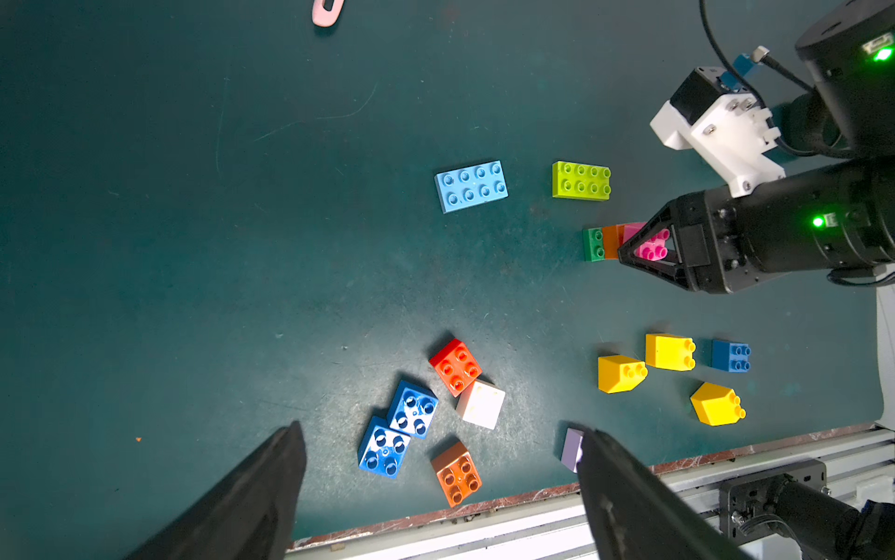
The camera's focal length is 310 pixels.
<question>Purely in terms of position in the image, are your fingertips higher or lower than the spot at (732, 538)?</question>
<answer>higher</answer>
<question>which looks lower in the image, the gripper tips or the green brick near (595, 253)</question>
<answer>the gripper tips</answer>
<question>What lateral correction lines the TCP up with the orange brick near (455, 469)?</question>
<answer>right 0.4 in</answer>
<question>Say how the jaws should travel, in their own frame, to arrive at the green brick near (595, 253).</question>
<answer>right 5.9 in / down 1.4 in / forward 8.8 in</answer>
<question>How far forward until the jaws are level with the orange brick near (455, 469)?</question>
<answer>about 4.1 in</answer>
